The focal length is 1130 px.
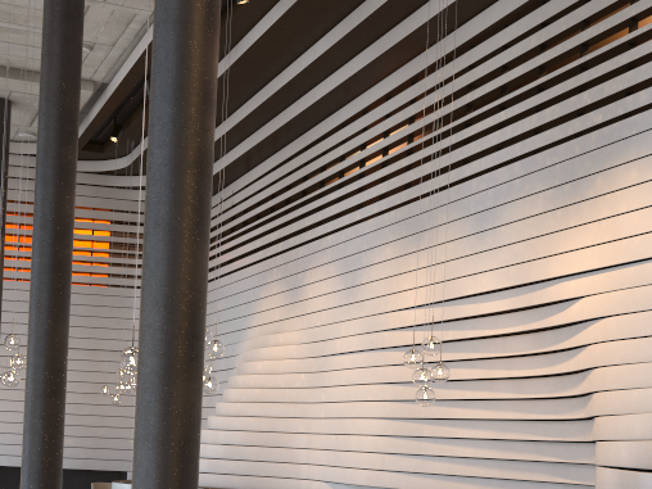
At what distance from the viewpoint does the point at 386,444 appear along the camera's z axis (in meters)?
11.5

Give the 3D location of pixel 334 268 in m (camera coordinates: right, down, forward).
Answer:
(0.09, 0.28, 13.05)

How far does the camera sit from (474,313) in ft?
33.2

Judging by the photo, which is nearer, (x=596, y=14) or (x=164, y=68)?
(x=164, y=68)

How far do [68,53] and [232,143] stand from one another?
5.38 metres

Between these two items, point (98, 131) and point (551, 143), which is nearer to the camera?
point (551, 143)

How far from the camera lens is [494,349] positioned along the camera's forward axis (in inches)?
395

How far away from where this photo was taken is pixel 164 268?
6.26m

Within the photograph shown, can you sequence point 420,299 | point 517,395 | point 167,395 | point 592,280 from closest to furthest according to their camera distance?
point 167,395 → point 592,280 → point 517,395 → point 420,299

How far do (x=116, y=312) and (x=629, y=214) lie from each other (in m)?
11.9

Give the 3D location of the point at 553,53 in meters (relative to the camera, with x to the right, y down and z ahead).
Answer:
(1.82, -1.50, 9.51)

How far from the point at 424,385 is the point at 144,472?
12.0 ft

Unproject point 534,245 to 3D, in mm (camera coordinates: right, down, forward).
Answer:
(1671, 21, 9264)

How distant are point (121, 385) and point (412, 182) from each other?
6.99 metres

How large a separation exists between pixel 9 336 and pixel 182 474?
6.17 meters

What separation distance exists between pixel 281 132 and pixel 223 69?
1413mm

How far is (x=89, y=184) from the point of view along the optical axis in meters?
18.9

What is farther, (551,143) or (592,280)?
(551,143)

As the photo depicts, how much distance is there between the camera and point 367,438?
11.8m

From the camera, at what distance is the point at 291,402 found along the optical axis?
529 inches

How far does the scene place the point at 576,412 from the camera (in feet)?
29.8

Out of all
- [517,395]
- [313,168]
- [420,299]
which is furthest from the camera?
[313,168]

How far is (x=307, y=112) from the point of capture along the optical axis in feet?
45.3
